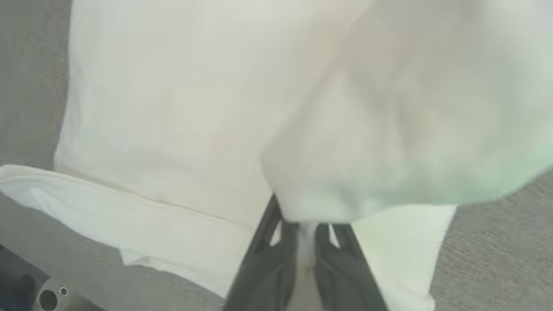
The camera is separated from the garment near (198, 38) by 18.4 cm.
The distance from the garment near (198, 38) to the surface at (551, 245) is 19.5 cm.
Judging by eye, the surface at (118, 38) is 19.1 cm from the camera.
The distance from the camera to the surface at (78, 252) exceeds that to the surface at (537, 191) by 5.4 cm.
The z-distance from the camera to the surface at (494, 228) is 17.8 cm.
Judging by eye, the surface at (78, 140) is 19.9 cm from the camera.
In camera coordinates, the surface at (551, 245) has a depth of 17.4 cm.
